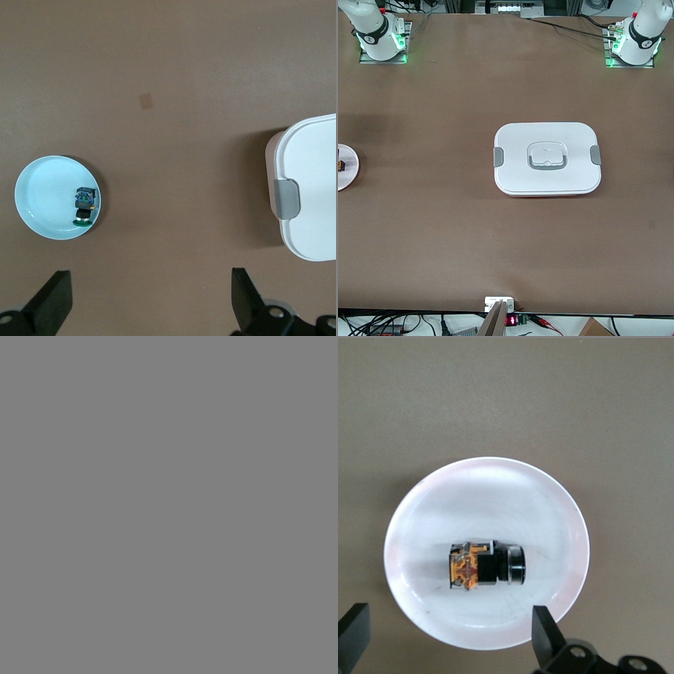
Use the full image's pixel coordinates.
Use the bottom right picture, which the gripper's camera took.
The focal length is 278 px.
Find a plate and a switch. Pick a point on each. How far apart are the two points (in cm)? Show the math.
Plate: at (555, 510), depth ≈ 25.6 cm
Switch: at (484, 567), depth ≈ 24.0 cm
Offset in the image plane ≈ 8.3 cm
Depth offset = 25.6 - 24.0 = 1.6 cm
Distance = sqrt(offset in the image plane^2 + depth offset^2) = sqrt(8.3^2 + 1.6^2) = 8.5 cm
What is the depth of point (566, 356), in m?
0.236
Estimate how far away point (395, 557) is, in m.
0.255
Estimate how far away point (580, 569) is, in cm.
25.9
